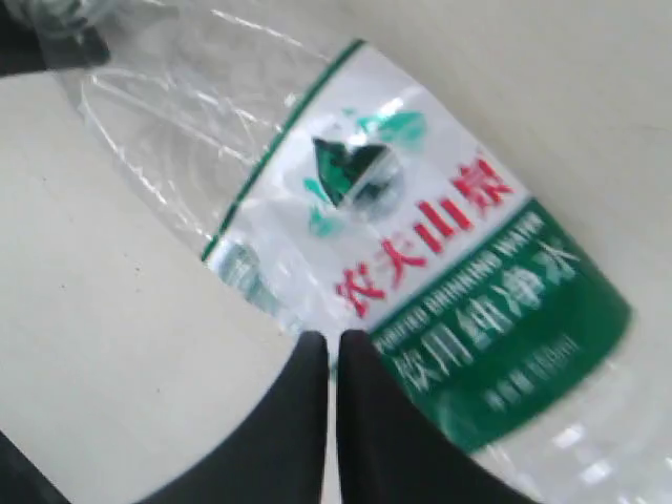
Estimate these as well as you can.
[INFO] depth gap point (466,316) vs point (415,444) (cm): 5.2
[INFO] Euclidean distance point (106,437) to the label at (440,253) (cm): 21.5
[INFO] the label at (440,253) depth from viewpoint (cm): 12.6
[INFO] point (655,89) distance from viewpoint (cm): 12.3
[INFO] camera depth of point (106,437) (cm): 25.8
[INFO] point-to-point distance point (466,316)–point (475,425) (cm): 2.8
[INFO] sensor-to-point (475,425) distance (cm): 12.9
